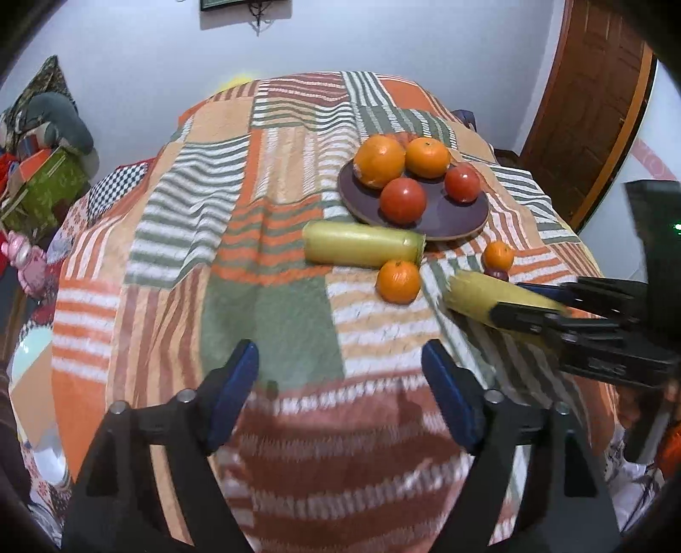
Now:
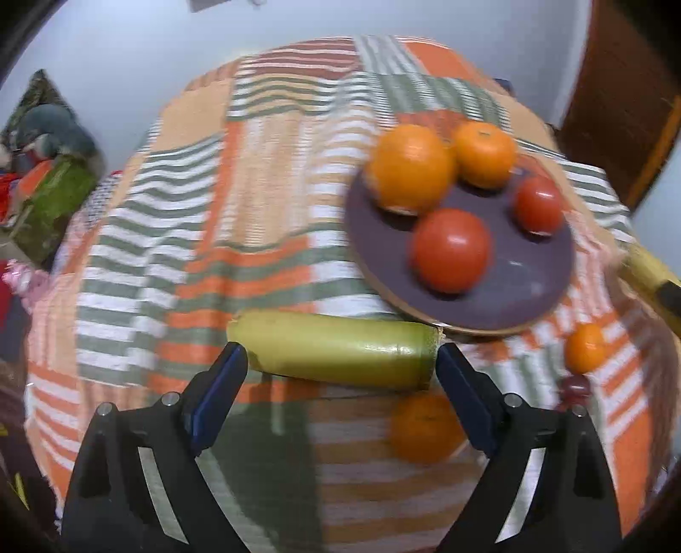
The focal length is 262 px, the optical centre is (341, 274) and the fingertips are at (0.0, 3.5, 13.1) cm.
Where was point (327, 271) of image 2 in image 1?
[332, 211]
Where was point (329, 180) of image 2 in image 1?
[328, 168]
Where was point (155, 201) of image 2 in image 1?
[197, 174]
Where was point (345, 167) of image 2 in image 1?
[339, 162]
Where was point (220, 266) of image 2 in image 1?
[261, 210]
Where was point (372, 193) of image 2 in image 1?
[356, 174]
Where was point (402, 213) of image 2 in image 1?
[374, 187]
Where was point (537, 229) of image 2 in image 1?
[461, 198]
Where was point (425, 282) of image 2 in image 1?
[389, 216]
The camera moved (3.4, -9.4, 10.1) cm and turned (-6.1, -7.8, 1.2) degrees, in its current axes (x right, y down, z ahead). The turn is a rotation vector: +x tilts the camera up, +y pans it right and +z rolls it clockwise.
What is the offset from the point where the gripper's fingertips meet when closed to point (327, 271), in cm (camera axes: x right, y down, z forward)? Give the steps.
Match in image 1: (332, 211)
Lens distortion: small
With the camera's turn undone = (332, 211) rotated by (6.1, 7.8, -1.2) degrees = (366, 180)
Disparity in y = 180 − 271 = -91 px
Pixels from centre = 180 − 274 = -94 px
Depth = (focal length × move down − pixels from centre × move ahead) / disparity = (262 × (-9.4) − (-94) × 10.1) / (-91) = (-2462.8 − (-949.4)) / (-91) = -1513.4 / (-91) = 16.6 cm
Right of the camera = (x − centre x) × depth / focal length = (327 − 341) × 16.6 / 262 = -0.9 cm
Down from the camera = (y − centre y) × depth / focal length = (271 − 274) × 16.6 / 262 = -0.2 cm
From the fingertips = (right, down, depth) − fingertips = (-0.9, -0.2, 16.6) − (0.0, 3.5, 13.1) = (-0.9, -3.7, 3.5) cm
Between the fingers? no
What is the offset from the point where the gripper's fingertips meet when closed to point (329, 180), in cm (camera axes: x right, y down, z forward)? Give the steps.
Match in image 1: (328, 168)
Lens distortion: too large to triangulate
Estimated depth ≈ 20.1 cm
Right of the camera ≈ -1.0 cm
Down from the camera ≈ -7.6 cm
From the fingertips = (right, down, depth) − fingertips = (-1.0, -7.6, 20.1) − (0.0, 3.5, 13.1) = (-1.0, -11.1, 7.0) cm
Between the fingers? no
